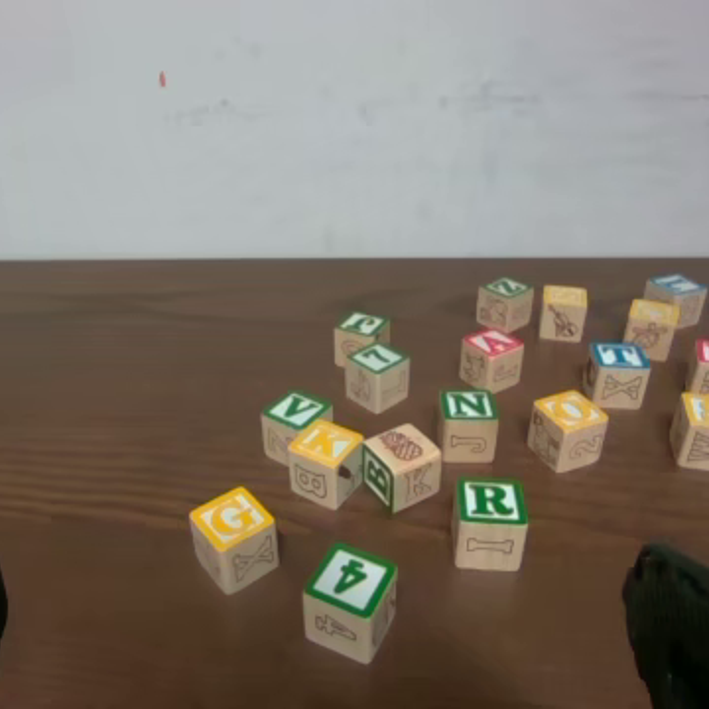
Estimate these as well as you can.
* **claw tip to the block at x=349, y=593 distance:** 17.3cm
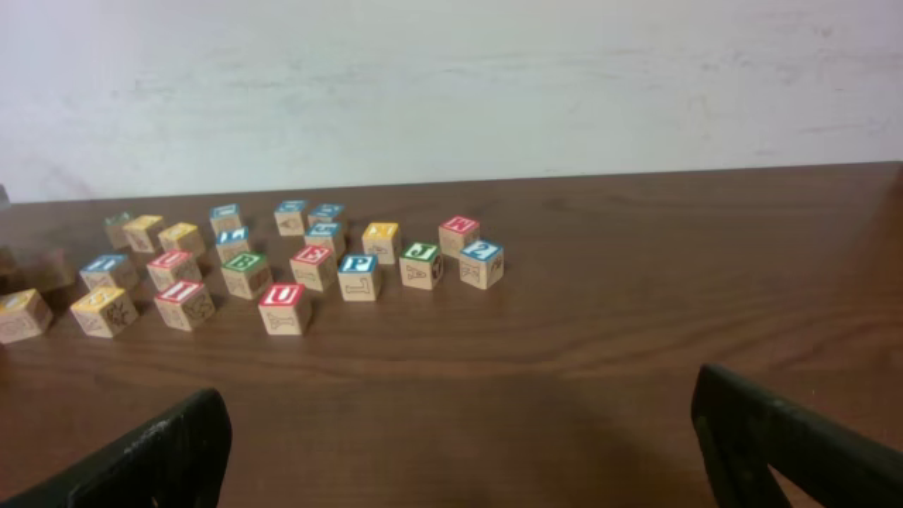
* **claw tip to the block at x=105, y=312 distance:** 39.8cm
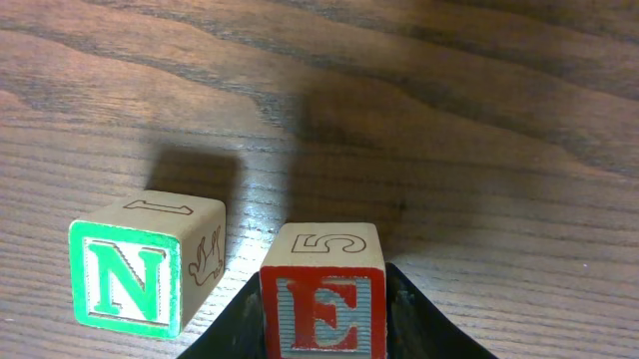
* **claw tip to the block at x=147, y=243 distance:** 4.8cm
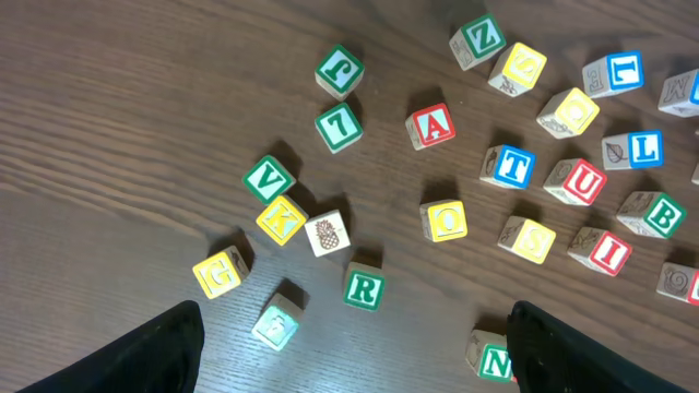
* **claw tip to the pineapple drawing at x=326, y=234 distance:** 19.5cm
